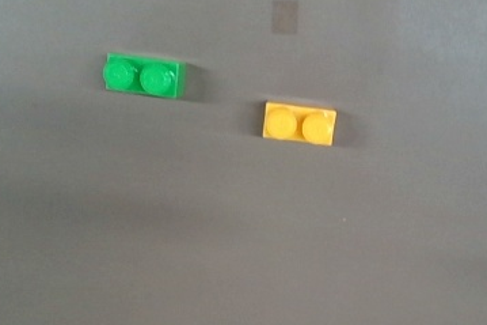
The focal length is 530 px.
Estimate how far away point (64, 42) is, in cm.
48.8
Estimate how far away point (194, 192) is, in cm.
52.0
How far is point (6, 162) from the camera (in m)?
0.516
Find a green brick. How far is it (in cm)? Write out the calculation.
Position in the image: (128, 74)
Edges: (103, 71), (184, 81)
Span in pixels = sqrt((184 - 103)**2 + (81 - 71)**2) = 82 px
Physical span ~ 6.9 cm
Depth = focal length * physical span / span in pixels = 530 * 6.9 / 82 = 44.6 cm
